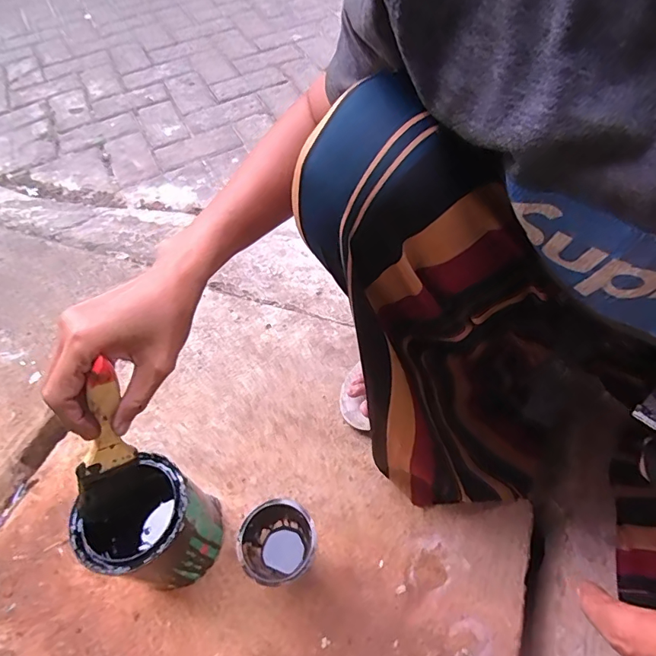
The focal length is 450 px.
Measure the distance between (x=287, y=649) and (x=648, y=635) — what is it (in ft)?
1.241

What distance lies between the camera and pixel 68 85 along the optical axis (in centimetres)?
120.8

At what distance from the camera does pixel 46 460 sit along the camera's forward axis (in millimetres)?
555

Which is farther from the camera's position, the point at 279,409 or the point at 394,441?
the point at 279,409

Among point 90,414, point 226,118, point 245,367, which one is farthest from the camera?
point 226,118

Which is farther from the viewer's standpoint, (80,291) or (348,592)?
(80,291)

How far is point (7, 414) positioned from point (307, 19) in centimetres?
133.1

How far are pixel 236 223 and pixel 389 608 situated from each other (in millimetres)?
393

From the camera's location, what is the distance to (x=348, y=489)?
1.689ft

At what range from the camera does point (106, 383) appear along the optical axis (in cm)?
29.4

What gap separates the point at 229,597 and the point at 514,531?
0.304 meters

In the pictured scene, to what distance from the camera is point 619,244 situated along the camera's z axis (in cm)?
19.9

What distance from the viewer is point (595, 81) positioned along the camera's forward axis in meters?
0.169

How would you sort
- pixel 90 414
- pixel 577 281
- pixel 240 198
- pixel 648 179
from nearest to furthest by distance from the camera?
pixel 648 179 → pixel 577 281 → pixel 90 414 → pixel 240 198

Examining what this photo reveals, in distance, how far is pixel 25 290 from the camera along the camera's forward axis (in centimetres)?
69.9

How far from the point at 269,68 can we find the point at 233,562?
3.971 feet

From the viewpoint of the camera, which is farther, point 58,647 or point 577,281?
point 58,647

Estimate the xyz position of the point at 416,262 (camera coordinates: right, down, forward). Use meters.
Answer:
(0.051, -0.038, 0.260)

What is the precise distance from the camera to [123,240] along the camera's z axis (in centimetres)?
79.9

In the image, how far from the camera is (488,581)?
454 mm

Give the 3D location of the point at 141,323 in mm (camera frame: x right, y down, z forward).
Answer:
(-122, -3, 297)

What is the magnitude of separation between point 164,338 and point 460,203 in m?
0.206

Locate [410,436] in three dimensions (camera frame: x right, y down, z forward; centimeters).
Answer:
(6.6, 8.7, 36.3)
